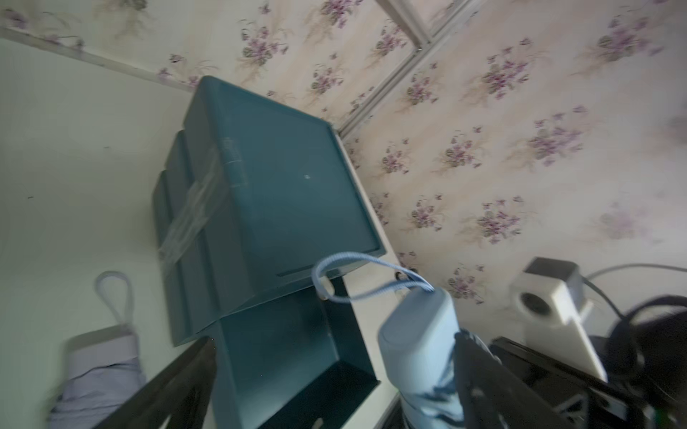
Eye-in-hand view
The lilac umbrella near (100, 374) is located 11.3 in from the end effector's fingertips.
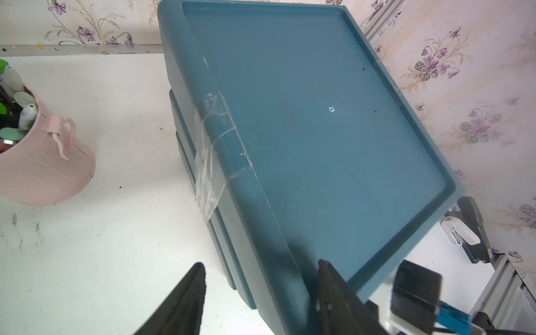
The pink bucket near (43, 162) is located 9.7 in from the end effector's fingertips.
